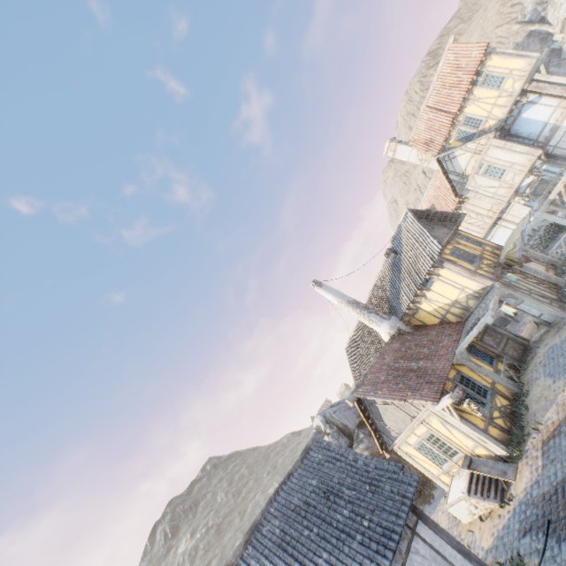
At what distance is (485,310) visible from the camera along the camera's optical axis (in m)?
14.8

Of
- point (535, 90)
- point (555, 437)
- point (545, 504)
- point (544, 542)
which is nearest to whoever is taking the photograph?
point (544, 542)

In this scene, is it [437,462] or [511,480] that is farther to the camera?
[437,462]

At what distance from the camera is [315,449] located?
34.5ft

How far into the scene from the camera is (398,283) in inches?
707

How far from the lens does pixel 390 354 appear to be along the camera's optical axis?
51.6 ft

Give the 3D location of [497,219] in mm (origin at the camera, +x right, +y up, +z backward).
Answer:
(17548, 5174, -23156)

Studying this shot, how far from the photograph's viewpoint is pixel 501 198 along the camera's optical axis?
2092 centimetres

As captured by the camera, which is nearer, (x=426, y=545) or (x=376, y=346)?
(x=426, y=545)

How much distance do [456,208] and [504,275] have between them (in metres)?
11.4

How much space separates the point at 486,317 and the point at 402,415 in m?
5.61

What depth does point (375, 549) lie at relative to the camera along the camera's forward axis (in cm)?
695

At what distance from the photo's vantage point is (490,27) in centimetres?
6969

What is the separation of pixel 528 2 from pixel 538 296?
5822 cm

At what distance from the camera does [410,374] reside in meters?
13.5

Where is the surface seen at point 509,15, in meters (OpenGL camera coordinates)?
(51.35, 60.56, -64.06)

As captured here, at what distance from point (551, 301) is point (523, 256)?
4.20 metres

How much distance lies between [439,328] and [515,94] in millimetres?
16425

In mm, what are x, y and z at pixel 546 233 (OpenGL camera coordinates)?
(19983, 3782, -21422)

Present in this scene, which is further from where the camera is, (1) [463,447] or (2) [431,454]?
(2) [431,454]

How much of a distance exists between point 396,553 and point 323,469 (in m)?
2.85

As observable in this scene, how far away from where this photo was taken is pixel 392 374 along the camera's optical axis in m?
13.9

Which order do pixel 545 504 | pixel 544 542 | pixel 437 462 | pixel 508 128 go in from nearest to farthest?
pixel 544 542 < pixel 545 504 < pixel 437 462 < pixel 508 128
